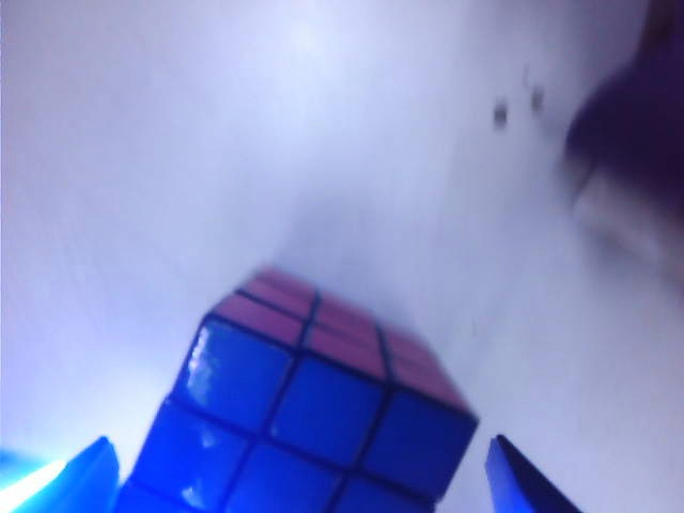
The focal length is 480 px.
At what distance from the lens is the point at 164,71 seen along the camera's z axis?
151 mm

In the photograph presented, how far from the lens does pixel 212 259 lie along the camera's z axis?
0.153 m

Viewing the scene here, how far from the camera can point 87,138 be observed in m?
0.152

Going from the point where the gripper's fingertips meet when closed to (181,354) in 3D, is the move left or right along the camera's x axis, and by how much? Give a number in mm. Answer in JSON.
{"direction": "left", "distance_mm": 44}

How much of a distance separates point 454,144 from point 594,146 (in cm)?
3.9

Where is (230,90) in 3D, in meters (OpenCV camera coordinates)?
(-0.036, -0.051, 0.150)

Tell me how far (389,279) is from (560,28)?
0.301 feet

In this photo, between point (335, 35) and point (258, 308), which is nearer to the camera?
point (258, 308)

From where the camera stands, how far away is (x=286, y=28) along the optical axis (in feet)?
0.490

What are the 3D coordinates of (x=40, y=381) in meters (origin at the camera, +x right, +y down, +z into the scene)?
(-0.099, 0.040, 0.156)

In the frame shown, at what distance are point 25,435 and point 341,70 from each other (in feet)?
0.506

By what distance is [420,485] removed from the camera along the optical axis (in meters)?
0.094

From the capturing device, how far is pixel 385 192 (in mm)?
151

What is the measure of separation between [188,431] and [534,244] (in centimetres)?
11.1

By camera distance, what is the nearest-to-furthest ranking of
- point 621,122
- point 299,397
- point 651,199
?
point 299,397, point 621,122, point 651,199

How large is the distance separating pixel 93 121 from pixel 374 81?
8.8 cm

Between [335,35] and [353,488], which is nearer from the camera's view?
[353,488]

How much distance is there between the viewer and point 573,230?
0.150 meters

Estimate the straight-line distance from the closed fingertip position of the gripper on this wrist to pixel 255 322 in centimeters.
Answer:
2.6

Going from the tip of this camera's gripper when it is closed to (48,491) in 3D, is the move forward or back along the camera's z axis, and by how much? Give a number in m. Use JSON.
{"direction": "back", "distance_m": 0.020}

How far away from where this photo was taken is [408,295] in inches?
5.99

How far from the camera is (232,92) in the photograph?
0.494 feet

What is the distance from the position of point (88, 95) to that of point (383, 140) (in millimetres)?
93

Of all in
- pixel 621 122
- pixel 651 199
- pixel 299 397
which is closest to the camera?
pixel 299 397

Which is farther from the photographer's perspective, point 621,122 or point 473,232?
point 473,232

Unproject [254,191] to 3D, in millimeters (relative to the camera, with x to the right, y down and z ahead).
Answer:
(-29, -20, 152)

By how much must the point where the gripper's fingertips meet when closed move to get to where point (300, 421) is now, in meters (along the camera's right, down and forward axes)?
(0.000, -0.005, -0.003)
